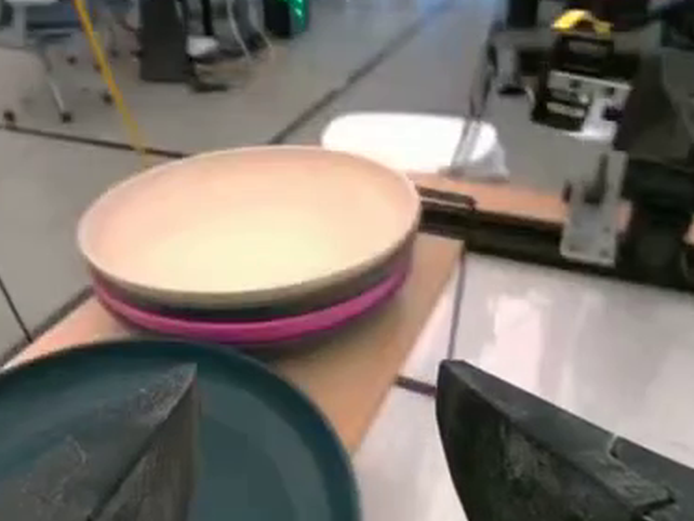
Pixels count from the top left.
* **the spot at (648, 441) z-depth:** 47.3 centimeters.
* **camera range to the magenta plate at pixel (253, 330):** 30.0 centimeters.
* **the spot at (240, 371) distance to camera:** 29.6 centimeters.
* **point-to-point distance the magenta plate at pixel (253, 330)–the spot at (648, 441):** 33.7 centimeters.
* **estimated depth of the spot at (159, 173):** 40.0 centimeters.
